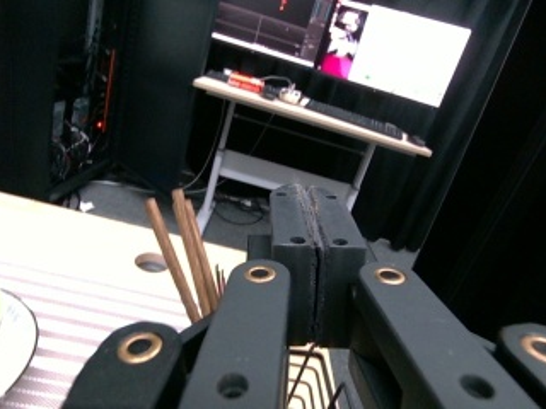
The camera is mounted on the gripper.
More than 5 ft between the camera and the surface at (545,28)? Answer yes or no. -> No
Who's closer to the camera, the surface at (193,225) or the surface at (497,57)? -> surface at (193,225)
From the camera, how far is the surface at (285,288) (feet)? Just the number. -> 0.2
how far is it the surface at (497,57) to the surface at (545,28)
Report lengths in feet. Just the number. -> 3.1
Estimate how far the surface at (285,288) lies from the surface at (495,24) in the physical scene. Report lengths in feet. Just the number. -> 7.6
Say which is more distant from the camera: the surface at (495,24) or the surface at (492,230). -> surface at (495,24)
